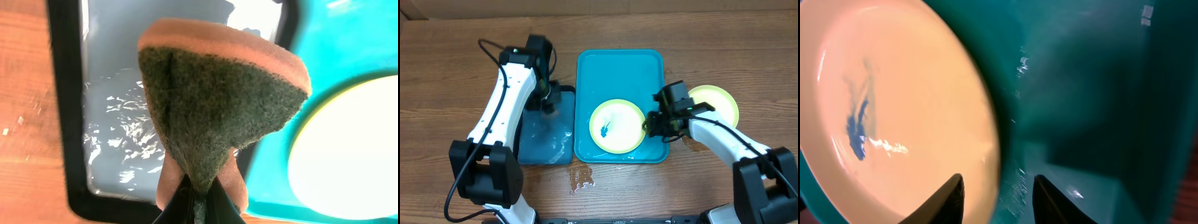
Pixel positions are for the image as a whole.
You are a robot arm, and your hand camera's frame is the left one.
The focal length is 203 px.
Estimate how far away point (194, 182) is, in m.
0.091
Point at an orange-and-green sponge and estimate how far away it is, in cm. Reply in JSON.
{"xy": [217, 99], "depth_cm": 8.3}
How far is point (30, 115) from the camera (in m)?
0.224
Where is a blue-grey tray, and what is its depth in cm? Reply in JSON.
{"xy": [112, 112], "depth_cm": 21.6}
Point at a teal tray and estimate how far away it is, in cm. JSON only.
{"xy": [348, 56], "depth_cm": 19.2}
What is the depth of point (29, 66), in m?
0.201
